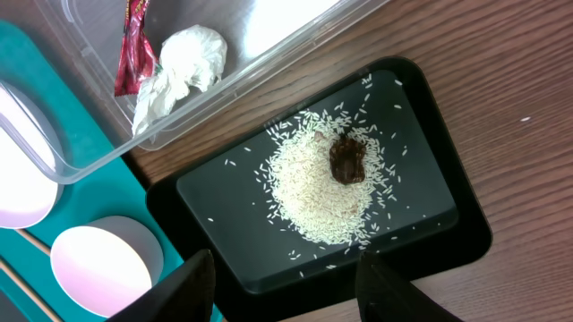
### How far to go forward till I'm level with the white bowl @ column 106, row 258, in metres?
0.166 metres

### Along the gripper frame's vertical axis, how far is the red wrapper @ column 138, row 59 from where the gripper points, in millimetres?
47 millimetres up

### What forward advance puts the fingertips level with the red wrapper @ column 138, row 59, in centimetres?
18.9 centimetres

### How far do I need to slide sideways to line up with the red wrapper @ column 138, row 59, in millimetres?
127 millimetres left

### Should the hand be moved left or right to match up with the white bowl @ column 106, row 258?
left

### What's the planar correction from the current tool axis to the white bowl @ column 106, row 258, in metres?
0.193 metres left, then 0.155 metres down

